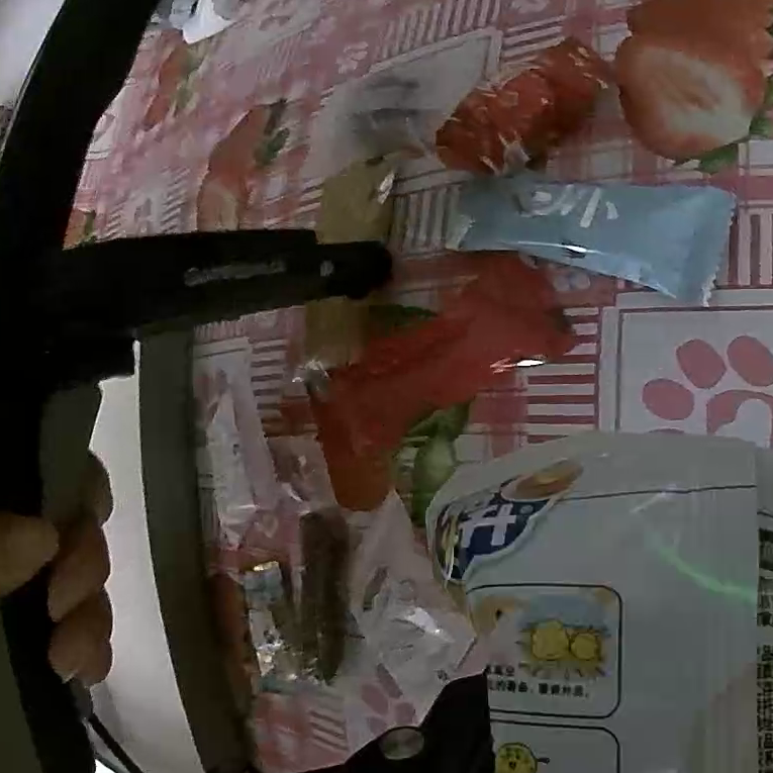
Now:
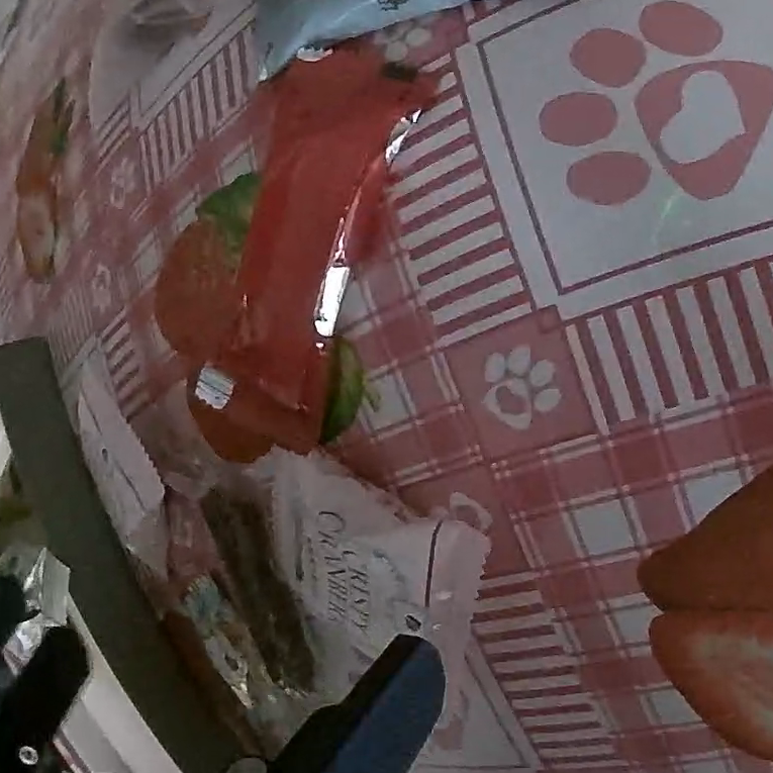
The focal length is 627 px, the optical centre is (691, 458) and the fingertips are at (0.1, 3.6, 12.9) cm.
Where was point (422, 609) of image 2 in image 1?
[451, 665]
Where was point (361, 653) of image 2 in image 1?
[387, 673]
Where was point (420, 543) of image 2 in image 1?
[466, 630]
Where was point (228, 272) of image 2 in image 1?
[384, 368]
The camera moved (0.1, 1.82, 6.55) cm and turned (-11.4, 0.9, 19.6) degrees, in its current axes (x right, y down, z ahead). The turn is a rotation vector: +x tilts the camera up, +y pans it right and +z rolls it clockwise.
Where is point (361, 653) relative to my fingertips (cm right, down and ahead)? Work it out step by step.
In image 1: (387, 673)
Lens distortion: too large to triangulate
Depth ≈ 17.8 cm
Right of the camera ≈ -10.9 cm
Down from the camera ≈ 6.4 cm
From the fingertips = (right, down, depth) − fingertips = (-10.9, 6.4, 17.8) − (0.1, 3.6, 12.9) = (-11.0, 2.8, 4.9) cm
If I closed now, would that point be between the fingertips? no
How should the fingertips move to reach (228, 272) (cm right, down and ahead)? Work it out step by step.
In image 1: (384, 368)
Lens distortion: too large to triangulate
Depth ≈ 12.9 cm
Right of the camera ≈ -12.5 cm
Down from the camera ≈ -5.0 cm
From the fingertips = (right, down, depth) − fingertips = (-12.5, -5.0, 12.9) − (0.1, 3.6, 12.9) = (-12.6, -8.6, 0.0) cm
If I closed now, would that point be between the fingertips? no
